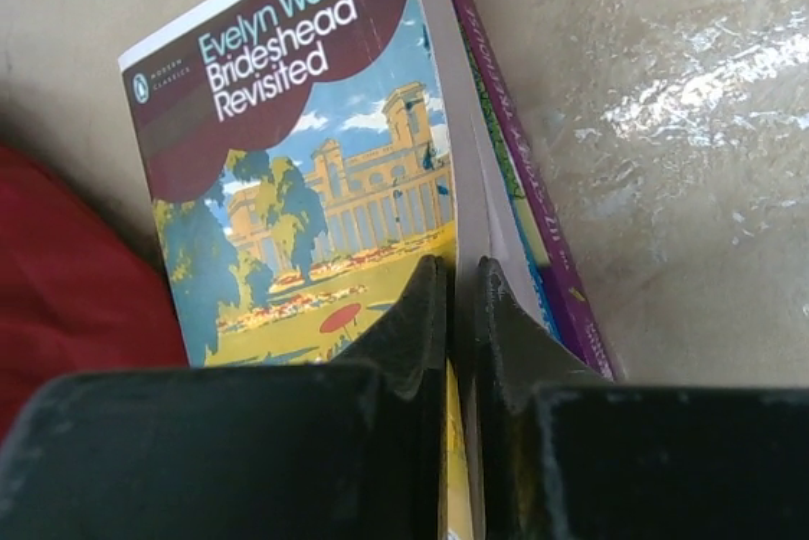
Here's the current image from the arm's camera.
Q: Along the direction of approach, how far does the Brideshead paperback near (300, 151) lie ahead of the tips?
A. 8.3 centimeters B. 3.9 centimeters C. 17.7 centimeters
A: B
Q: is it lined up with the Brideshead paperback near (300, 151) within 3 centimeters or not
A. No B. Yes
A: A
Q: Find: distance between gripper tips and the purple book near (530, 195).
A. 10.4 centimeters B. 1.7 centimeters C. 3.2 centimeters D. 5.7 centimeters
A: D
